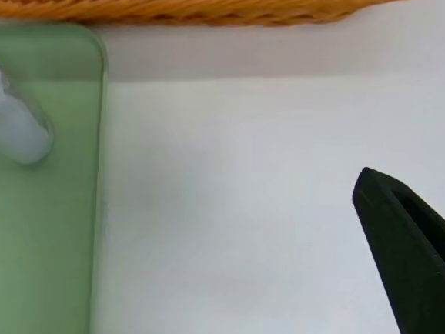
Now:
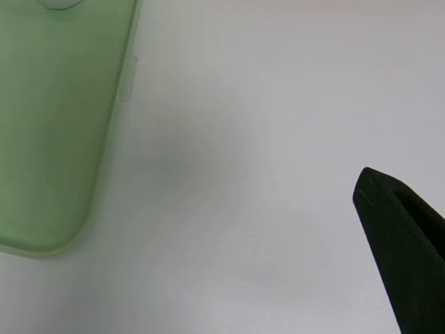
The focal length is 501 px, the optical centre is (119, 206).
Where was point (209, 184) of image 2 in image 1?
[194, 301]
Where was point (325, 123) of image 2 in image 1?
[288, 228]
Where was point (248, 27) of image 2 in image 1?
[202, 150]
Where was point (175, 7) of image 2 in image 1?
[134, 142]
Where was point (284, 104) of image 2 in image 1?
[248, 216]
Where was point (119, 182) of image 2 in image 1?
[111, 312]
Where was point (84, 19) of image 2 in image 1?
[54, 166]
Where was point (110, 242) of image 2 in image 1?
out of view
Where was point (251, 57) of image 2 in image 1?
[210, 177]
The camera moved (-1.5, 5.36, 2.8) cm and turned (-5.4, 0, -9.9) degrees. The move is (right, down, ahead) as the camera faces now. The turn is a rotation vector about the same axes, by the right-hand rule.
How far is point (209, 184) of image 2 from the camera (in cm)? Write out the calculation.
Same point in image 1: (194, 301)
Lens distortion: small
Without the rotation = (194, 301) rotated by (5.4, 0, 9.9) degrees = (180, 264)
Parallax in y = 264 - 184 = 80 px
Pixels from centre = 264 - 206 = 58 px
Depth = (focal length * move down - pixels from centre * move ahead) / parallax = (501 * 5.36 - 58 * 2.8) / 80 = (2685.36 - 162.4) / 80 = 2522.96 / 80 = 31.5 cm
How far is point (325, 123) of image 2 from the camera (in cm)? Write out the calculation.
Same point in image 1: (288, 228)
Lens distortion: small
Without the rotation = (288, 228) rotated by (5.4, 0, 9.9) degrees = (285, 210)
Parallax in y = 210 - 123 = 87 px
Pixels from centre = 210 - 206 = 4 px
Depth = (focal length * move down - pixels from centre * move ahead) / parallax = (501 * 5.36 - 4 * 2.8) / 87 = (2685.36 - 11.2) / 87 = 2674.16 / 87 = 30.7 cm
